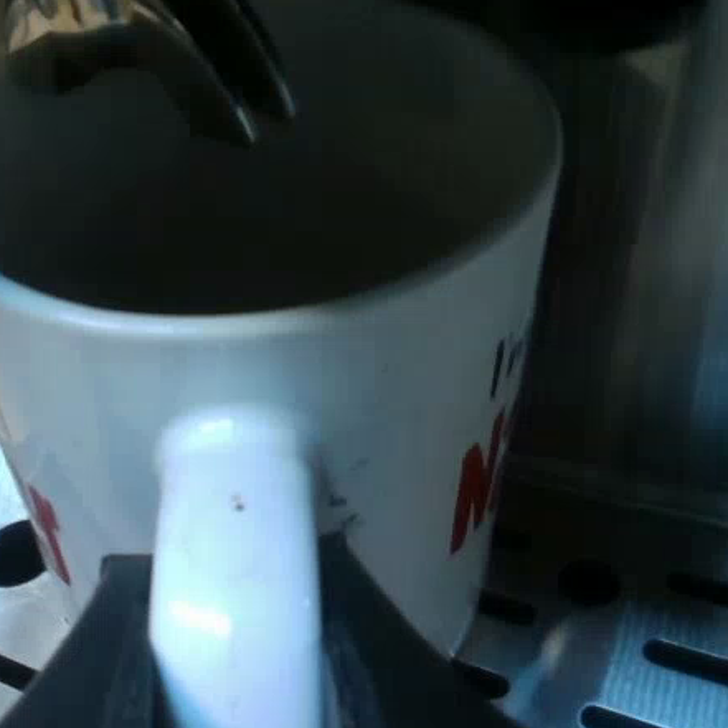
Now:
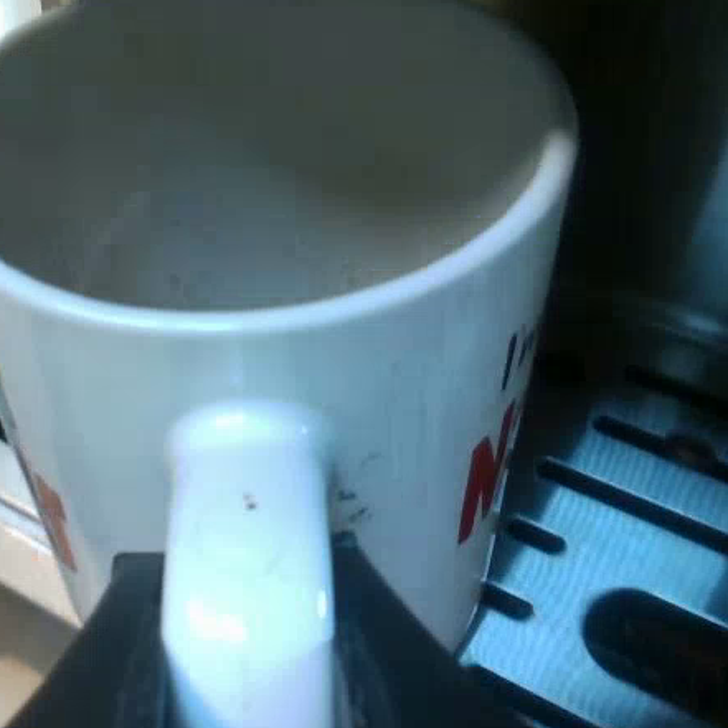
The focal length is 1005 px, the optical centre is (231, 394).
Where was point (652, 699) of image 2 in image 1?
out of view
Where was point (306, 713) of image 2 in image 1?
moved
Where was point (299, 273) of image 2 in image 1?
hidden
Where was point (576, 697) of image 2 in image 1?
out of view
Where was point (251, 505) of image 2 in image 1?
moved
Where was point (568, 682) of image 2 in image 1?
out of view
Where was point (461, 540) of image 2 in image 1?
on the gripper
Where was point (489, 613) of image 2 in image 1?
out of view
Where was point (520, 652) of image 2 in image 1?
out of view
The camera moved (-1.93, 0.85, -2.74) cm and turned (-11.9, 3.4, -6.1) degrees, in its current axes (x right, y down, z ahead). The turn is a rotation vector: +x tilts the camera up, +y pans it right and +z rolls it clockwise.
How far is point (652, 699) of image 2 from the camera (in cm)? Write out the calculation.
In image 1: out of view, so can't triangulate
Estimated depth ~ 17.7 cm
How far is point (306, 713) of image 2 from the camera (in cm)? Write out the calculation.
In image 1: it moved, so can't triangulate
Estimated depth ~ 8.8 cm
